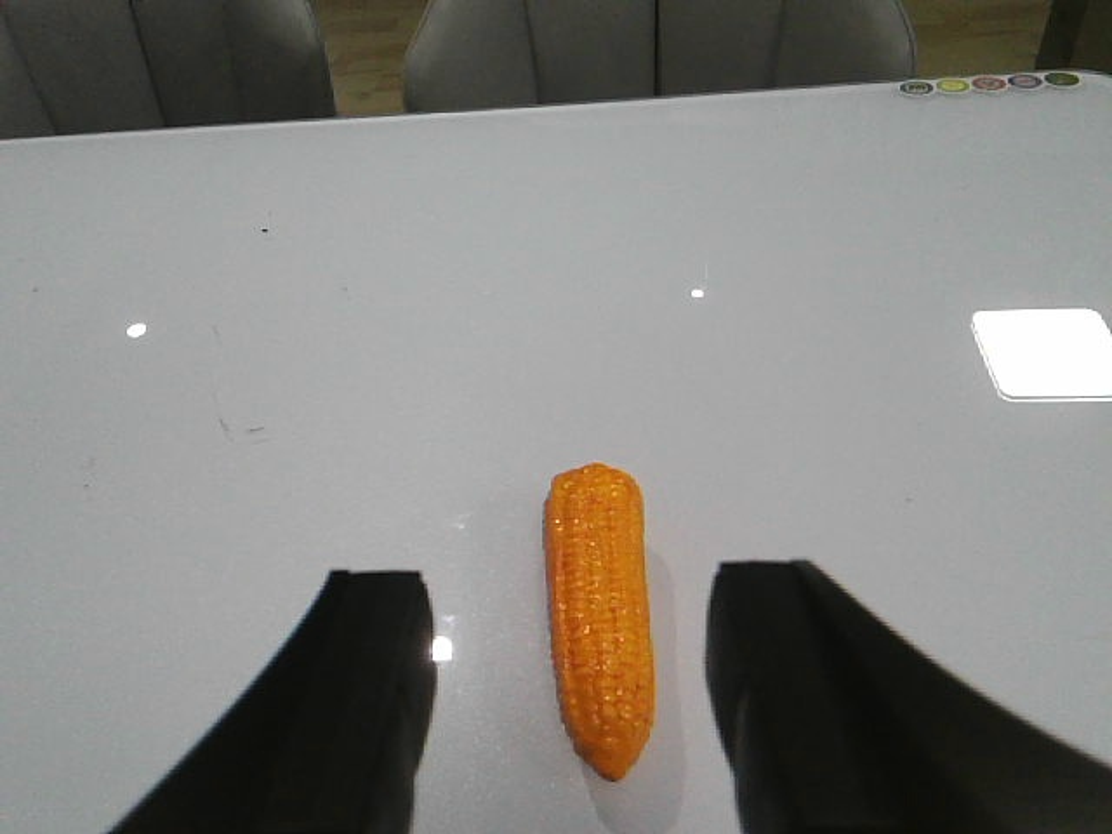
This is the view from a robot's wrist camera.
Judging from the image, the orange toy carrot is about 13.3cm long.
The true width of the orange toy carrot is 3.9cm.
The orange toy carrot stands 4.4cm high.
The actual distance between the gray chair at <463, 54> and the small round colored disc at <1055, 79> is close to 53.1cm.
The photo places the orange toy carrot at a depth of 37.0cm.
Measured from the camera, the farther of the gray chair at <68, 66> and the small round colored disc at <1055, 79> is the gray chair.
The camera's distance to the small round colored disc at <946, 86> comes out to 73.7cm.
